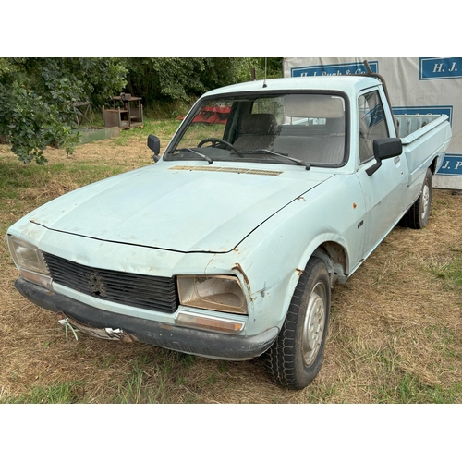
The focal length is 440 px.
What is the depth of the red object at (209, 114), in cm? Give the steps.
Opposite edges: (192, 122), (230, 107)
True size: about 36.7 cm
Apparent size = sqrt((230 - 192)^2 + (122 - 107)^2) = 41 px
Distance from the camera = focal length * true size / apparent size = 440 * 36.7 / 41 = 393.9 cm
